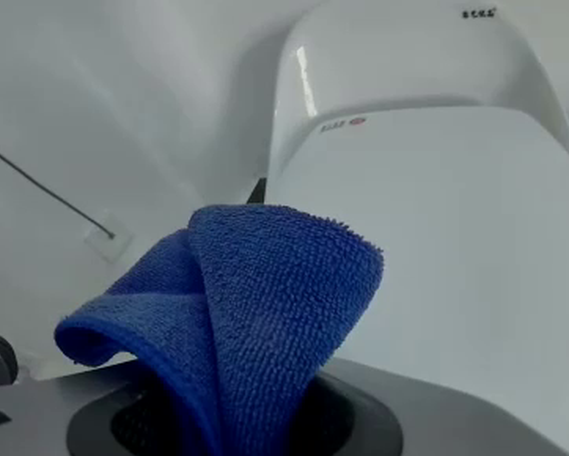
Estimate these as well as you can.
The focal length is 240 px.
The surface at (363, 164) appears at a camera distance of 268 mm.
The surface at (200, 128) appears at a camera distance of 728 mm.
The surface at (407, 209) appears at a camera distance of 220 mm.
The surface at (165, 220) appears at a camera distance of 593 mm.
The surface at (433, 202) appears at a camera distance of 216 mm.
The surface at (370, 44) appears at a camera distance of 297 mm.
